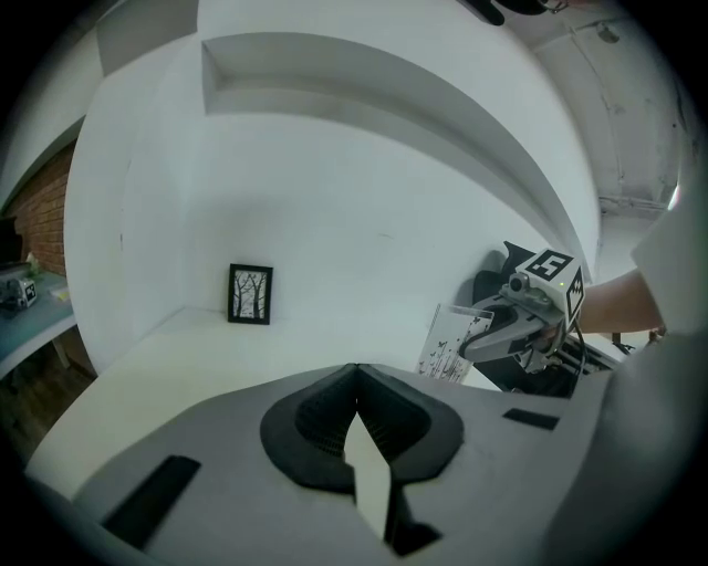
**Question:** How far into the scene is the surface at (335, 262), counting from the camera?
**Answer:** About 451 millimeters

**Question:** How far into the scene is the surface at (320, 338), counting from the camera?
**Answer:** About 407 millimeters

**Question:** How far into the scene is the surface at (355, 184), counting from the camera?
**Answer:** About 410 millimeters

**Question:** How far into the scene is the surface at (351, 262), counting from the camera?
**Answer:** About 461 millimeters

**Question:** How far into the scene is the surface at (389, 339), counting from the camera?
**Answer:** About 466 millimeters

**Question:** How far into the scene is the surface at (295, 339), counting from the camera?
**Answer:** About 381 millimeters

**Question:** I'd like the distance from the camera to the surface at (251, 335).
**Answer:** About 351 millimeters

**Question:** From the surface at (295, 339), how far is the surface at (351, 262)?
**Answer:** About 250 millimeters

